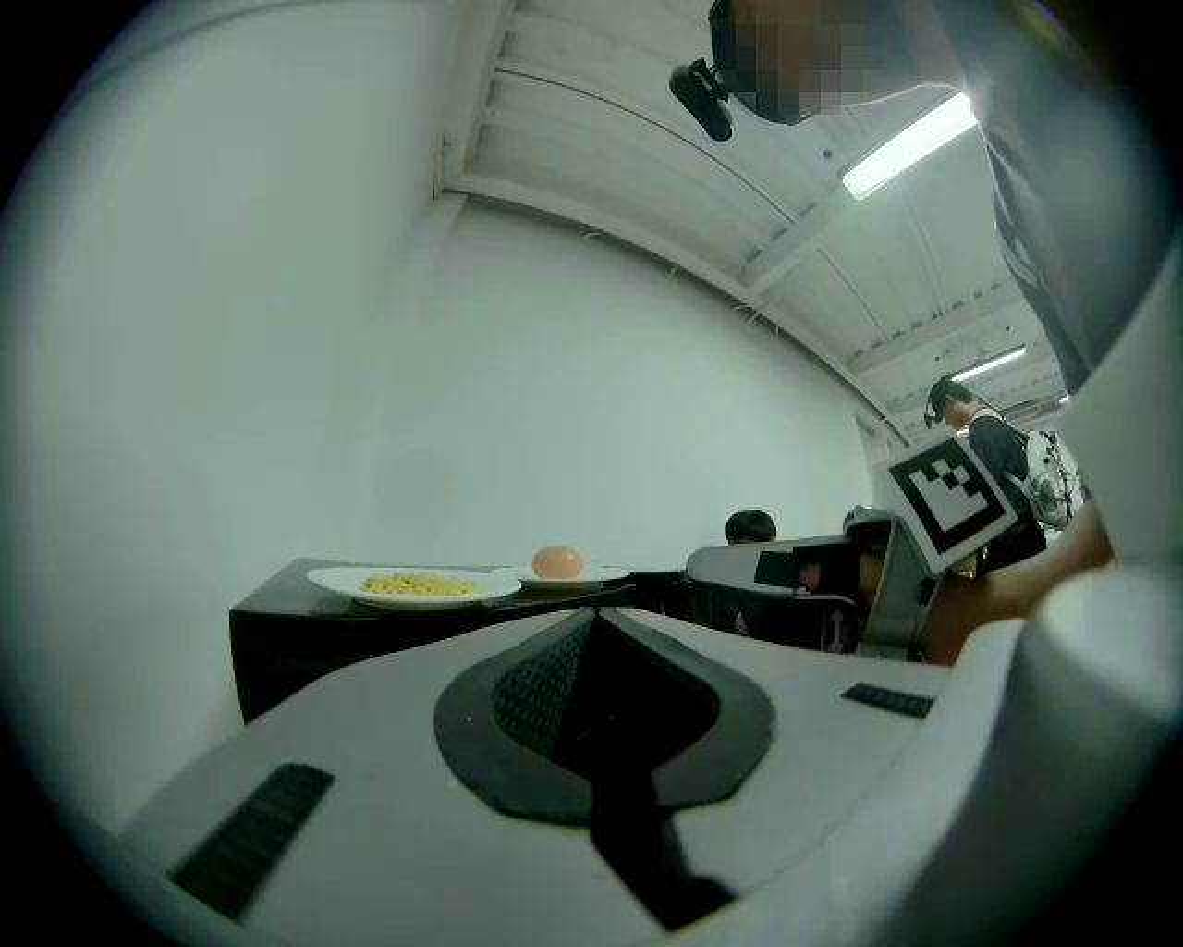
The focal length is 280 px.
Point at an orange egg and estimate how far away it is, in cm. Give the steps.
Position in the image: (557, 561)
Edge pixels: (533, 562), (583, 562)
Apparent size = 583 − 533 = 50 px
Actual size ≈ 5.2 cm
Distance from the camera = focal length × actual size ÷ apparent size = 280 × 5.2 ÷ 50 = 29.1 cm
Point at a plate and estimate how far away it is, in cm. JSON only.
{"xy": [413, 603], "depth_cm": 12.1}
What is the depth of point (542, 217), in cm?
124.1
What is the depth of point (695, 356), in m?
1.397
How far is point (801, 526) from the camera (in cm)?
144.1
